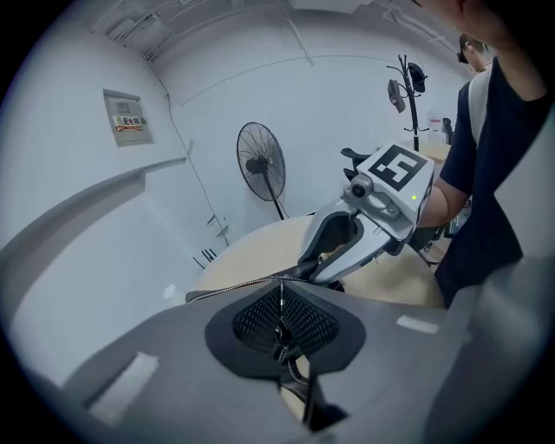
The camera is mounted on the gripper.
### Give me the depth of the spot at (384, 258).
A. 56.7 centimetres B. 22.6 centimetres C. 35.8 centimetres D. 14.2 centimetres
C

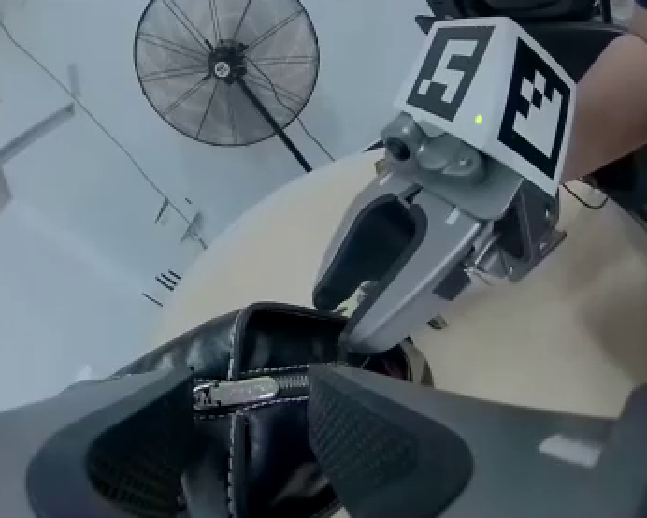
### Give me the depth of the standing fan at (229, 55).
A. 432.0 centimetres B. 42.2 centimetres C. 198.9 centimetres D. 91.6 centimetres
D

